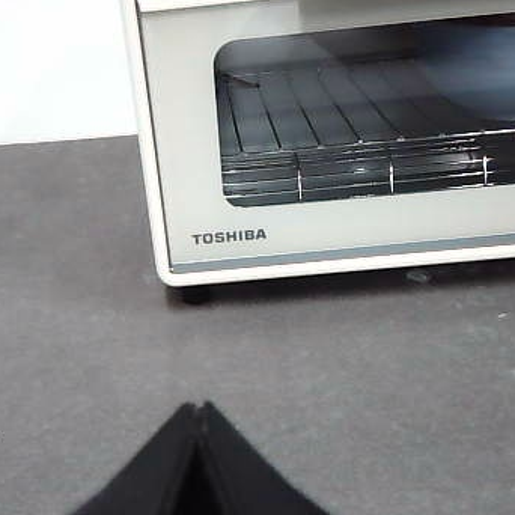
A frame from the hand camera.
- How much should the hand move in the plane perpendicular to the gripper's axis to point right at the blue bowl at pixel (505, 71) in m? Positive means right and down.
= (0.151, -0.052)
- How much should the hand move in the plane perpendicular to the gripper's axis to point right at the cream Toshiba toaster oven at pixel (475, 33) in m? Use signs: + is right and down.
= (0.132, -0.069)
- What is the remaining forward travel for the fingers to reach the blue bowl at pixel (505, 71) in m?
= 0.250
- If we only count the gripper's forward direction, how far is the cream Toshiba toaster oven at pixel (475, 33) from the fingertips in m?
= 0.246
